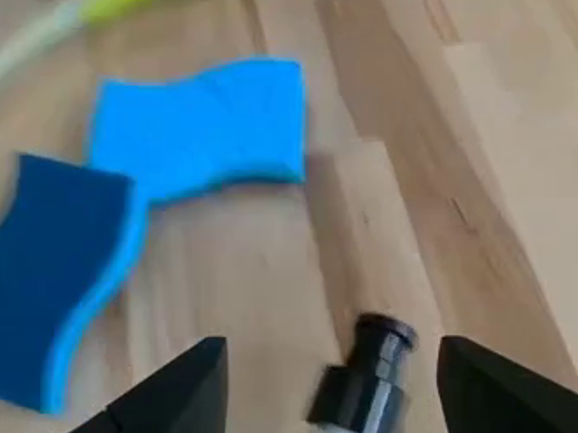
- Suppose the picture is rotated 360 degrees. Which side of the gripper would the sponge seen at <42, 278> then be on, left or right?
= left
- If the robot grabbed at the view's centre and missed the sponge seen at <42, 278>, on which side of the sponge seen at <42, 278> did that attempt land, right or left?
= right
